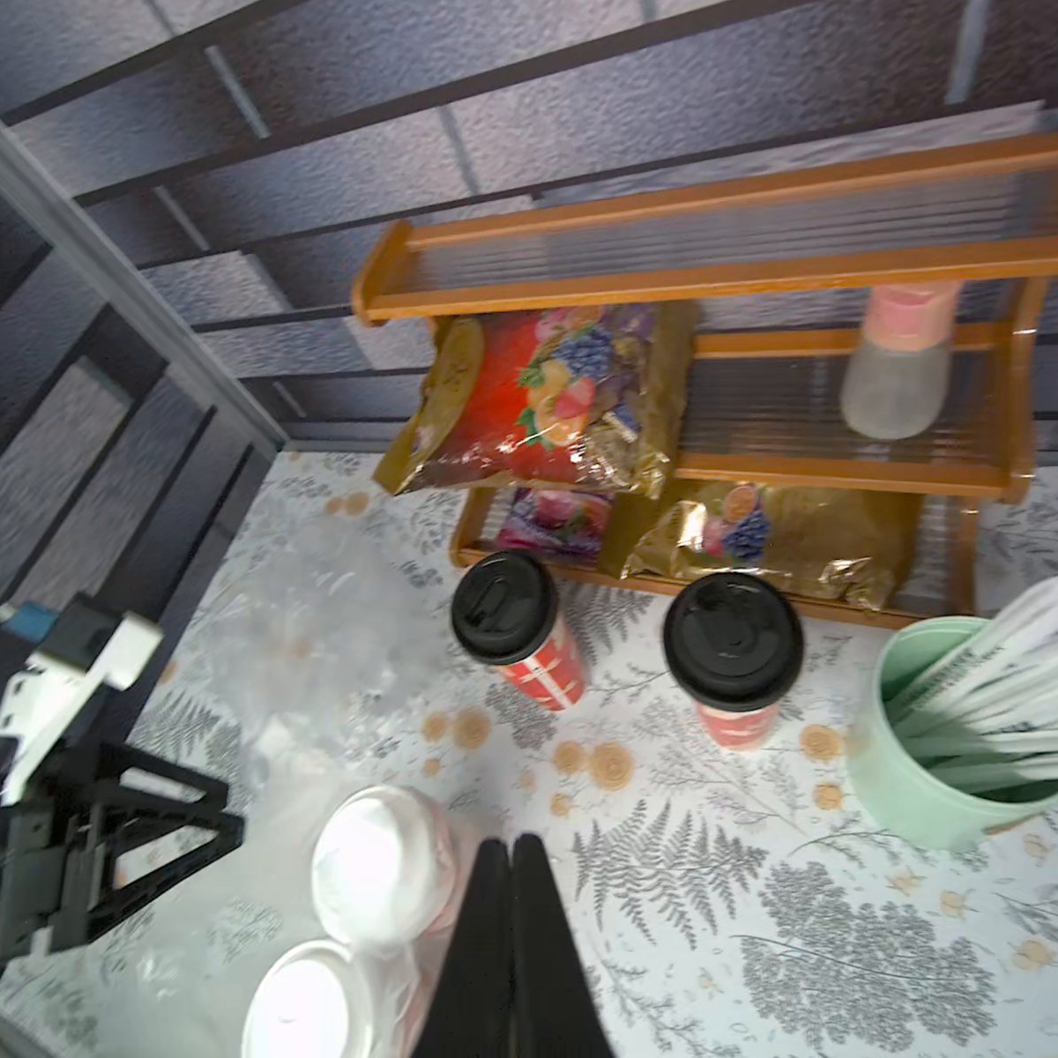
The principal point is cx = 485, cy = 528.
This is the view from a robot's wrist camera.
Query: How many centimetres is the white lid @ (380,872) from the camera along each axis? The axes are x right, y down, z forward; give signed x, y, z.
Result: -7.8, 20.2, 37.9
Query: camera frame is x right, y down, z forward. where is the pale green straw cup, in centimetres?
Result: 27.2, 16.5, 37.0
